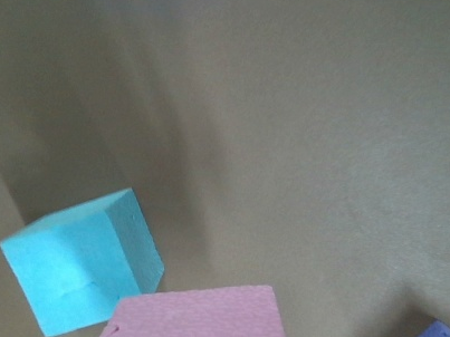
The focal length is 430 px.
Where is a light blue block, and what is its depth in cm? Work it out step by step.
Pixel: (85, 257)
Opposite edges: (23, 289), (151, 237)
Size in the image = √((151 − 23)² + (289 − 237)²) = 138 px
Physical size ≈ 7.7 cm
Distance from the camera = focal length × physical size / size in the image = 430 × 7.7 / 138 = 24.0 cm
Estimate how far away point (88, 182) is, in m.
0.272
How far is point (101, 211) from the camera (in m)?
0.216
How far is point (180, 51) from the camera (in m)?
0.248
